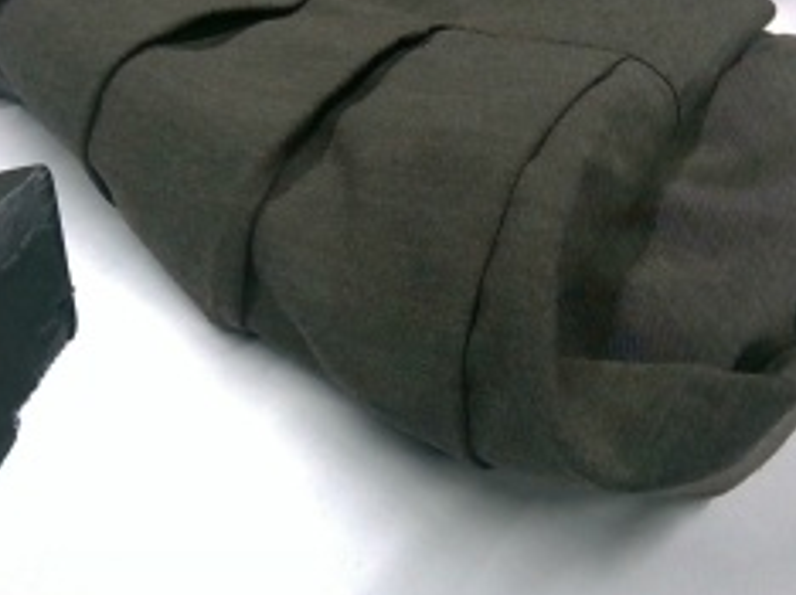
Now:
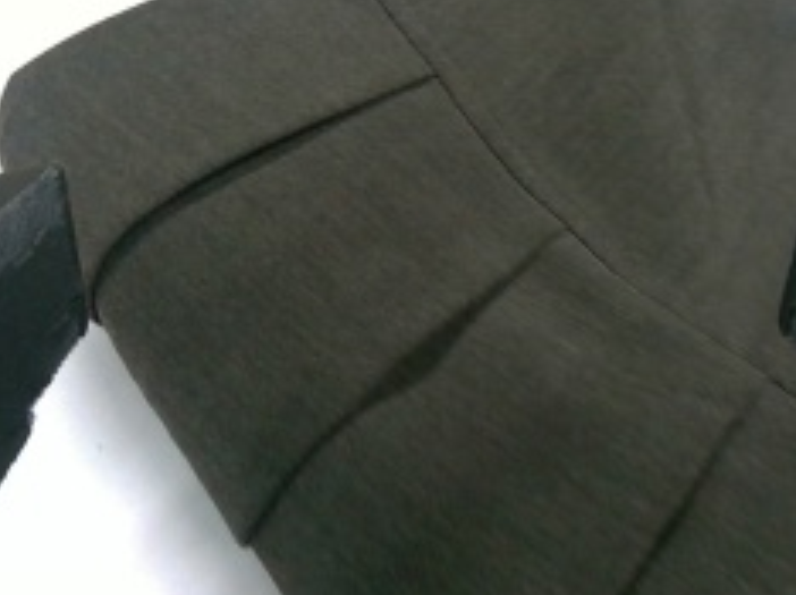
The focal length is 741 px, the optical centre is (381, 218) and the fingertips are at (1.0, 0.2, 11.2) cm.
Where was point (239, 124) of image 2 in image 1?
out of view
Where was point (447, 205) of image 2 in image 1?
out of view
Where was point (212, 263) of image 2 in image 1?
out of view
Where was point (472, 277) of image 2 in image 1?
[253, 1]
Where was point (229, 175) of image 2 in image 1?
out of view
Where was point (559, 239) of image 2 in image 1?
out of view
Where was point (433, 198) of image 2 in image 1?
out of view
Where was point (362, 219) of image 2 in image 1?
out of view
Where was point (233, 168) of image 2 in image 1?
out of view
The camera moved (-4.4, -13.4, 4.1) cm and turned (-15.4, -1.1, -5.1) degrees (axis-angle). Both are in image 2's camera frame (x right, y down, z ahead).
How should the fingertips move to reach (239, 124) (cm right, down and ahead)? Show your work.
In image 1: out of view, so can't triangulate
Estimated depth ≈ 15.5 cm
Right of the camera = (x - centre x) × depth / focal length = (239 - 381) × 15.5 / 741 = -3.0 cm
Down from the camera = (y - centre y) × depth / focal length = (124 - 218) × 15.5 / 741 = -2.0 cm
Offset = (right, down, depth) - fingertips = (-3.0, -2.0, 15.5) - (1.0, 0.2, 11.2) = (-4.0, -2.2, 4.3) cm
Between the fingers? no
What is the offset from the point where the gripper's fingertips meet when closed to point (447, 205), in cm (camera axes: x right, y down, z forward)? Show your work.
In image 1: out of view, so can't triangulate
Estimated depth ≈ 15.8 cm
Right of the camera = (x - centre x) × depth / focal length = (447 - 381) × 15.8 / 741 = 1.4 cm
Down from the camera = (y - centre y) × depth / focal length = (205 - 218) × 15.8 / 741 = -0.3 cm
Offset = (right, down, depth) - fingertips = (1.4, -0.3, 15.8) - (1.0, 0.2, 11.2) = (0.4, -0.5, 4.6) cm
Between the fingers? no
